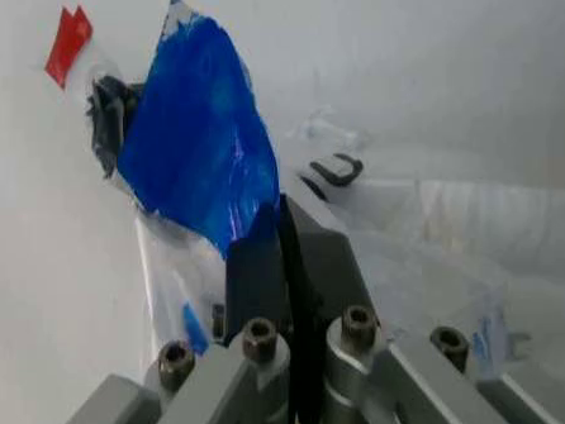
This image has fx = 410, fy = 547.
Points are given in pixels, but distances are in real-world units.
* **est. distance the point at (99, 348) to the point at (331, 17):** 33cm.
* **distance from camera to the point at (79, 147):** 36cm.
* **the point at (79, 147) ↔ the point at (91, 112) distance:** 6cm.
* **spatial distance the point at (75, 279) to the point at (96, 308):** 3cm.
* **the point at (99, 348)-the point at (331, 17) closer to camera:** The point at (331, 17).
* **depth of the point at (96, 308):** 40cm.
* **the point at (70, 204) depth (from camera):** 38cm.
